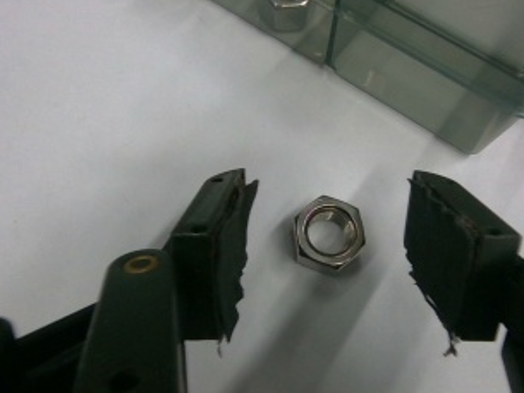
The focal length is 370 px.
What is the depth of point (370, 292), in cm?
11.7
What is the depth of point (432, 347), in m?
0.11
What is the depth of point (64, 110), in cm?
13.4
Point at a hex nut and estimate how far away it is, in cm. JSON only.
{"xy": [327, 208], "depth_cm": 11.4}
